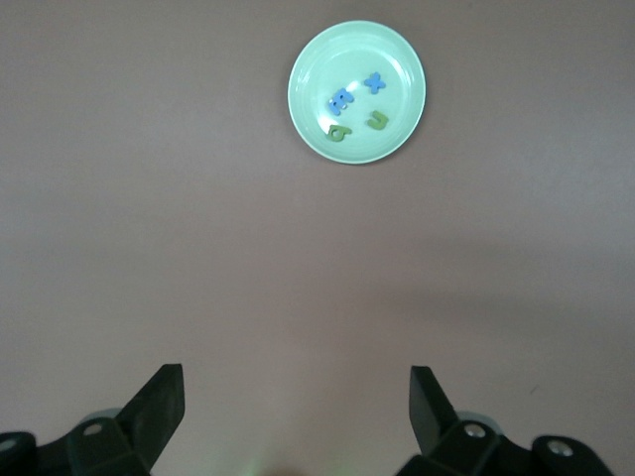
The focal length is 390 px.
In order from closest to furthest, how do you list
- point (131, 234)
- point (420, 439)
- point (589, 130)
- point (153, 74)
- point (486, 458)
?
point (486, 458) < point (420, 439) < point (589, 130) < point (153, 74) < point (131, 234)

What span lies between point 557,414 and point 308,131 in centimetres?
60.9

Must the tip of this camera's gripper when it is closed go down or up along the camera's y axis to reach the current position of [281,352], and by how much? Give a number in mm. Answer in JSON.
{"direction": "down", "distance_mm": 127}

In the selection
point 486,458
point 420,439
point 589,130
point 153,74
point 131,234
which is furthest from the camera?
point 131,234

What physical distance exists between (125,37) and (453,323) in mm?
695

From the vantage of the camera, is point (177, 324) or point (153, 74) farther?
point (177, 324)

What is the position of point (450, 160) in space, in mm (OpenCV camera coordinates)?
(197, -125, 582)

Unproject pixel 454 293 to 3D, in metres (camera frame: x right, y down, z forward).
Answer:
(0.214, 0.081, 0.613)

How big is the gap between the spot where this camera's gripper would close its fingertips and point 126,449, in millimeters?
82

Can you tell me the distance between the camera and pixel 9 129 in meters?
0.644

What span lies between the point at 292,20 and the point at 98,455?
0.617 m

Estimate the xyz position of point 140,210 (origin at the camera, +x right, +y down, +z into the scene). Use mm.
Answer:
(-303, -53, 644)

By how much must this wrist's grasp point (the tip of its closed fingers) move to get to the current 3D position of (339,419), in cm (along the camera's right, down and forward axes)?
(4.4, 24.8, 50.3)

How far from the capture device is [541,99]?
1.823 feet

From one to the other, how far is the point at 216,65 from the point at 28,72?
31.9 cm

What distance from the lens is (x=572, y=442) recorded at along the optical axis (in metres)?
0.097

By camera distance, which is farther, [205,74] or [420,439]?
[205,74]

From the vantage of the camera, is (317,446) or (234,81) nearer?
(234,81)

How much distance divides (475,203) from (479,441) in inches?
21.19

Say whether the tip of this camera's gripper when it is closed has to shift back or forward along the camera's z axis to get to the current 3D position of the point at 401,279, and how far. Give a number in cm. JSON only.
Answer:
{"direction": "forward", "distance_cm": 45.4}

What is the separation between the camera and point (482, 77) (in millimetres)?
559

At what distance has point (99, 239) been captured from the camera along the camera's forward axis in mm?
659

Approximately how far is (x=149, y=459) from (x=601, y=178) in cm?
66.8

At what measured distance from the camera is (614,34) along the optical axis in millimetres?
534

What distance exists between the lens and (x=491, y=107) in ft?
1.851

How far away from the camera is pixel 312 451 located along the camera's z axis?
683 mm

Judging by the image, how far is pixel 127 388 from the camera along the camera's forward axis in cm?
69.9
